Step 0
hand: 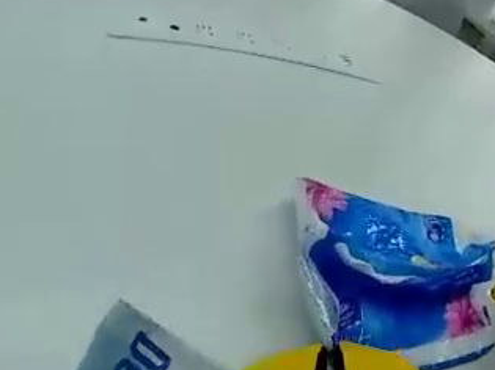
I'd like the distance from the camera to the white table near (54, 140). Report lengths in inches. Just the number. 6.6
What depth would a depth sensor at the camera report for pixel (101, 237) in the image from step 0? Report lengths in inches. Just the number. 5.6
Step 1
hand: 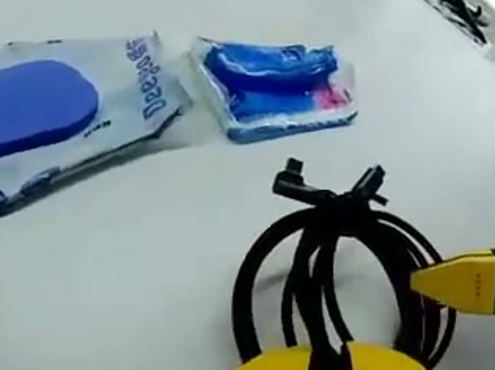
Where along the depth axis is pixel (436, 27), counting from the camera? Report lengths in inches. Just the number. 30.1
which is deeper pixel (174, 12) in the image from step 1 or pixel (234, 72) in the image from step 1 pixel (174, 12) in the image from step 1
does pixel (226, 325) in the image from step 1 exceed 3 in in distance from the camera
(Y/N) Y
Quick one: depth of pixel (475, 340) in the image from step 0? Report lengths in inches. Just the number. 5.5
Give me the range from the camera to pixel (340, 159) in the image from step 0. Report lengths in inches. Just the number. 9.0
